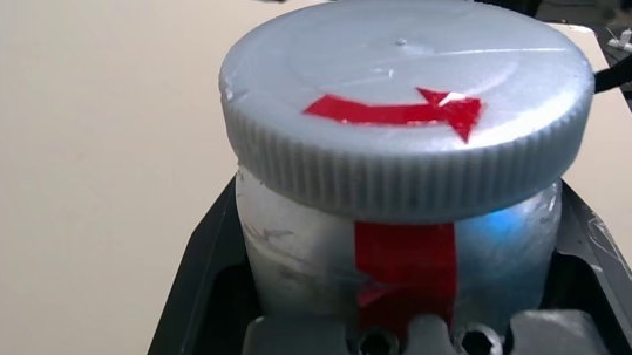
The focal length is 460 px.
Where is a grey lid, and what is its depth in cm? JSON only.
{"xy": [348, 61], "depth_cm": 7.8}
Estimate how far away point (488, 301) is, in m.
0.073
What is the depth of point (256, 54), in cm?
8.2
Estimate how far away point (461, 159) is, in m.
0.060
